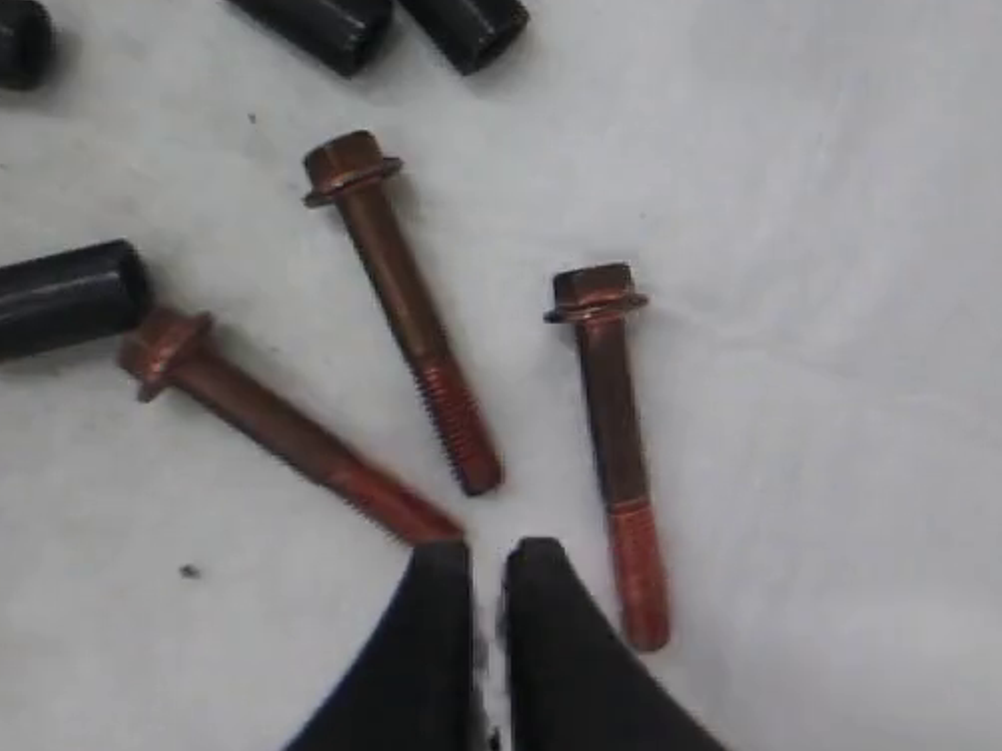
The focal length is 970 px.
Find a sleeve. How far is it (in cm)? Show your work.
Pixel: (40, 298)
Edges: (31, 261), (53, 350)
Span in pixels = √((53 − 31)² + (350 − 261)²) = 92 px
True span ≈ 1.7 cm
Distance = focal length × true span / span in pixels = 970 × 1.7 / 92 = 17.9 cm
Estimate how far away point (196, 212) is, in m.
0.195
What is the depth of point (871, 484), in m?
0.195
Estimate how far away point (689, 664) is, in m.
0.194
